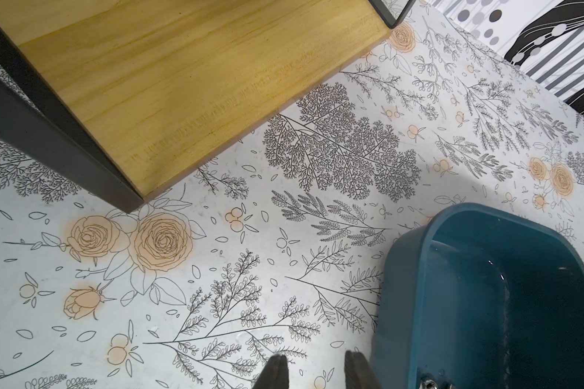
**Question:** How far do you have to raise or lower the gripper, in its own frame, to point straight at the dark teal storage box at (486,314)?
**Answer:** Down 9.3 cm

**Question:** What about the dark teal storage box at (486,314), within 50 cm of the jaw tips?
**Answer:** Yes

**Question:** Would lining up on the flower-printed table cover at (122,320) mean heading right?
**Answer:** No

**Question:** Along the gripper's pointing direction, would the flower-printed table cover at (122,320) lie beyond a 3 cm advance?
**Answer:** Yes

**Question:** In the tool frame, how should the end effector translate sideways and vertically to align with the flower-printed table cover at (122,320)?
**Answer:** Left 12.2 cm, down 3.8 cm

